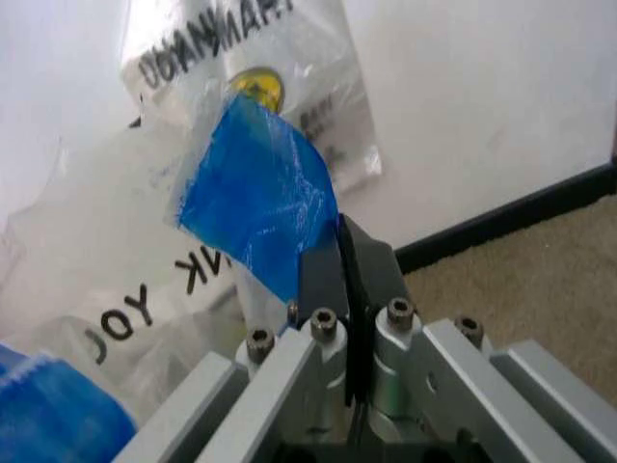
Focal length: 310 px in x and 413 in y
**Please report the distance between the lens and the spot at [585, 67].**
Estimated at 44.4 cm.

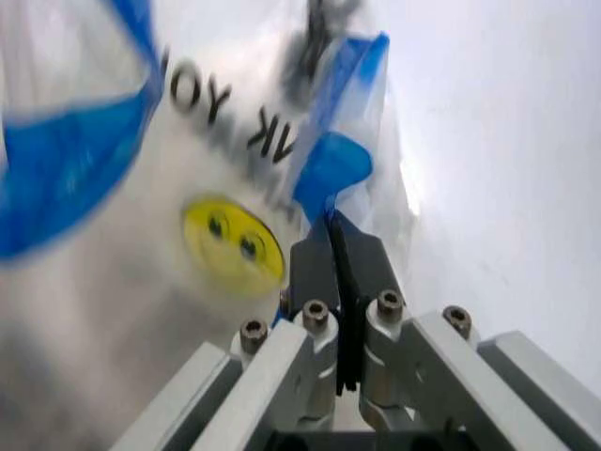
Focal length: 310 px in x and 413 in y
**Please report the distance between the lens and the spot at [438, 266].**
Estimated at 29.1 cm.

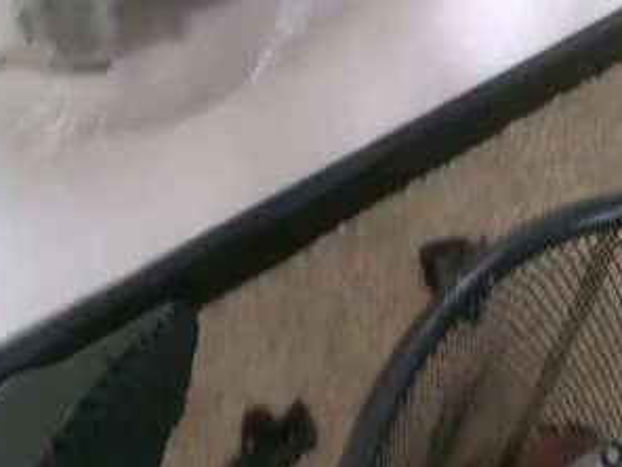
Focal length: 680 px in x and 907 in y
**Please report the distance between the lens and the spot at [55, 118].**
Estimated at 28.5 cm.

